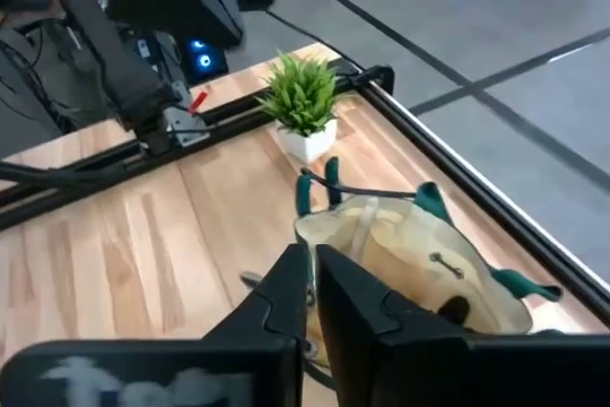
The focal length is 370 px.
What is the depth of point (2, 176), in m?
0.507
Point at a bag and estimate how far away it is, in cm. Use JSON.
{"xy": [390, 227], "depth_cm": 35.9}
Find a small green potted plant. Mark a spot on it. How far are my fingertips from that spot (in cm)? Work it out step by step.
Where the fingertips would meet: pixel (317, 264), depth ≈ 10.9 cm
Small green potted plant: pixel (299, 102), depth ≈ 48.1 cm
Forward = object depth - fingertip depth = 48.1 - 10.9 = 37.2 cm
Right of the fingertips ≈ 1.3 cm
Down from the fingertips ≈ -14.9 cm
Distance = √(forward² + right² + down²) = √(37.2² + 1.3² + (-14.9)²) = 40.1 cm
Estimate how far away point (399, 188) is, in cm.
52.4
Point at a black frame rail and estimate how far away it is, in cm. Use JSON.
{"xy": [51, 188], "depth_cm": 54.9}
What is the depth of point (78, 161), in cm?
61.5
